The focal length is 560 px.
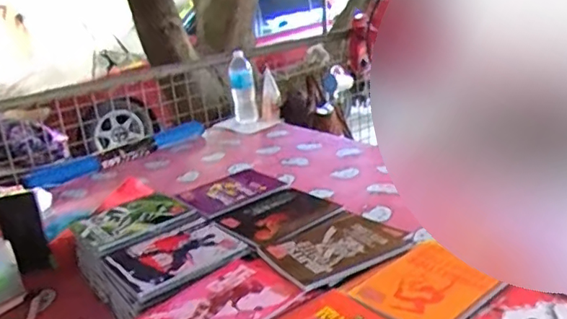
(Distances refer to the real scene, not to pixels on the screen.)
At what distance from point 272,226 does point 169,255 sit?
0.610 ft

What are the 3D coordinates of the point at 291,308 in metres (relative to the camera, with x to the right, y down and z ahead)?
(0.011, 0.201, 0.749)

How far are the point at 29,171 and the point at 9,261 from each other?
2.810 feet

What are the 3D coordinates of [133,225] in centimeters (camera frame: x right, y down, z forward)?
(-28.5, 12.5, 105.2)

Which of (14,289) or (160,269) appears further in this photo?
(14,289)

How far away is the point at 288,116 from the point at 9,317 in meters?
1.37

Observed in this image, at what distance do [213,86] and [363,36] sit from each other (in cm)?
66.0

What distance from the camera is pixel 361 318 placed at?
28.06 inches

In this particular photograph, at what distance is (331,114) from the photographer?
2.11m

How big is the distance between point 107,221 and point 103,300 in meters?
0.15

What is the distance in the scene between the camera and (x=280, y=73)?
2127mm

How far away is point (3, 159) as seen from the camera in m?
1.73

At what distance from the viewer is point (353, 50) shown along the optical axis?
89.32 inches

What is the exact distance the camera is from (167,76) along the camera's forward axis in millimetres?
1842

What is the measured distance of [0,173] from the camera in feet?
5.82

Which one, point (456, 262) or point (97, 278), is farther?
point (97, 278)

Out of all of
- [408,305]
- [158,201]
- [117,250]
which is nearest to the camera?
[408,305]

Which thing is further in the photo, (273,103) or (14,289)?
(273,103)

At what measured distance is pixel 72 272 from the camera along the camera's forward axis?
1.05 m

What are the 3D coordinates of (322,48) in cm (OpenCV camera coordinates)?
(15.7, -44.3, 222.2)

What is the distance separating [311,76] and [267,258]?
1.40m

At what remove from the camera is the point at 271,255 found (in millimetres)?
887

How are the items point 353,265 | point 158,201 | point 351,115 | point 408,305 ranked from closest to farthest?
point 408,305, point 353,265, point 158,201, point 351,115
